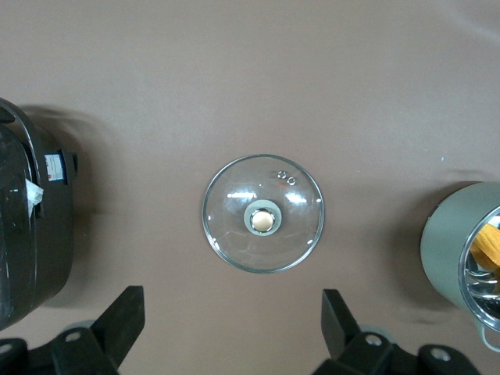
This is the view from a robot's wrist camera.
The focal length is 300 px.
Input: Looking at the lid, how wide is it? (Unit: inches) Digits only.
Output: 9.5
